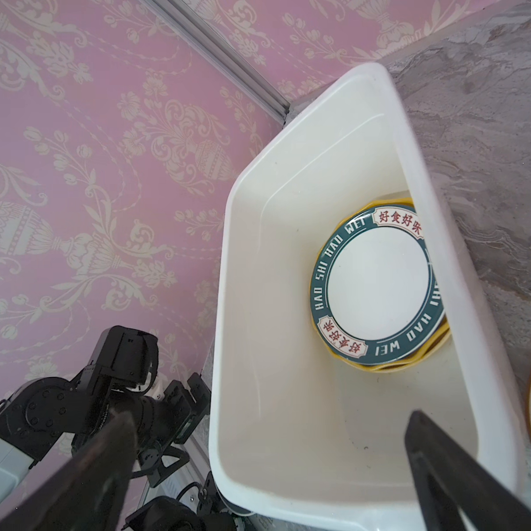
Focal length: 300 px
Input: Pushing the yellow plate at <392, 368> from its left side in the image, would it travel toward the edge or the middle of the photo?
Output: the edge
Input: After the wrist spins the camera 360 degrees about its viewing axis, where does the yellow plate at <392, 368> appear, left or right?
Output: right
